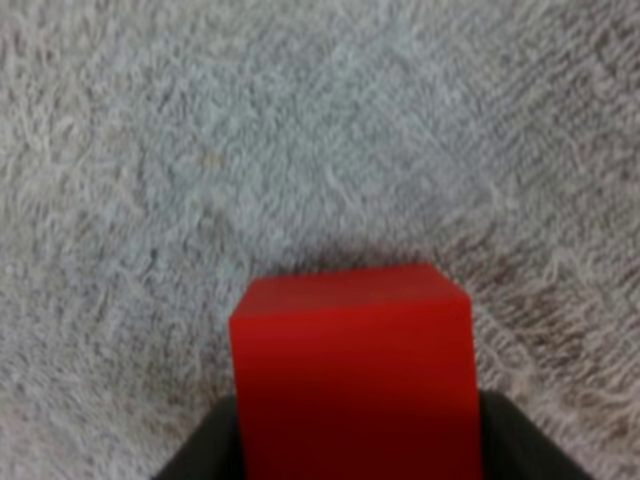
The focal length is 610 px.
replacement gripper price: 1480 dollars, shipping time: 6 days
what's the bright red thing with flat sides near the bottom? a red block
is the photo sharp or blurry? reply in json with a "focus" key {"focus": "blurry"}
Distance from camera to the point at 531,320: does it exceed 0.27 m? True or false? False.
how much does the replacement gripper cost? the replacement gripper costs 1480 dollars.
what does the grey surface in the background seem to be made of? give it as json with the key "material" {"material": "fuzzy fabric or carpet"}
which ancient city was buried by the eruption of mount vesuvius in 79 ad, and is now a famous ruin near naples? that was pompeii, the roman city buried in ash.
how much further back is the point at 450,93 compared to the red cube at 355,371
Report lengths in m. Answer in a sentence. The distance from the camera to the point at 450,93 exceeds that to the red cube at 355,371 by 0.040 m.
